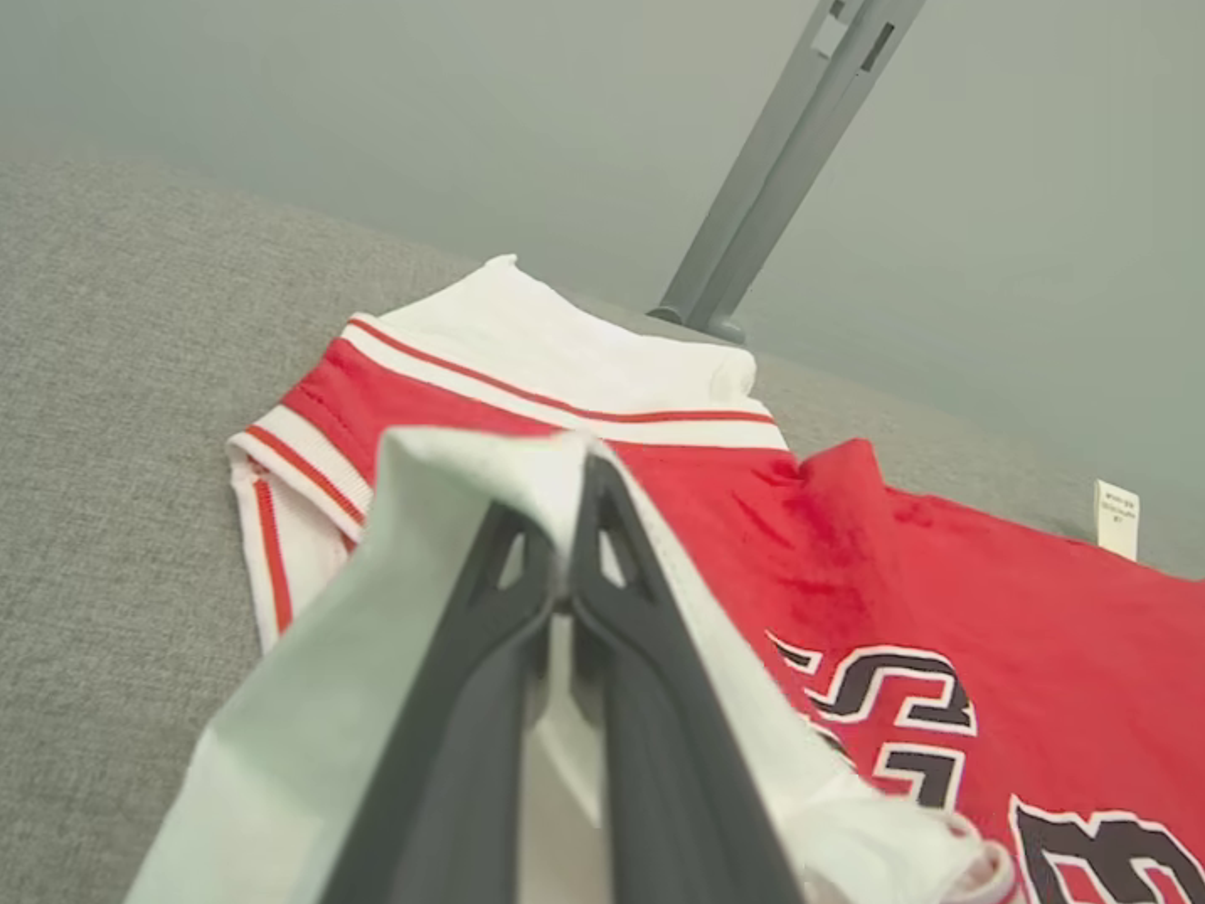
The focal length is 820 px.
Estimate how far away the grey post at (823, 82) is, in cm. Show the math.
Physical span ≈ 6.2 cm
Edge pixels: (787, 62), (862, 104)
Apparent span = √((862 − 787)² + (104 − 62)²) = 86 px
Distance from the camera = focal length × physical span ÷ apparent span = 820 × 6.2 ÷ 86 = 59.1 cm
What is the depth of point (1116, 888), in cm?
19.7
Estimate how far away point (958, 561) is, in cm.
28.2
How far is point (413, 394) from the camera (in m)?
0.238
